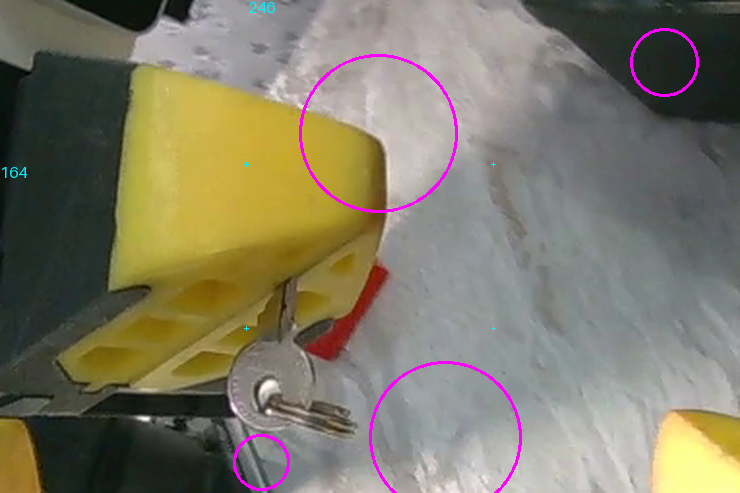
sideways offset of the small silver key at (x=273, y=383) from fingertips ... Left by 1 cm
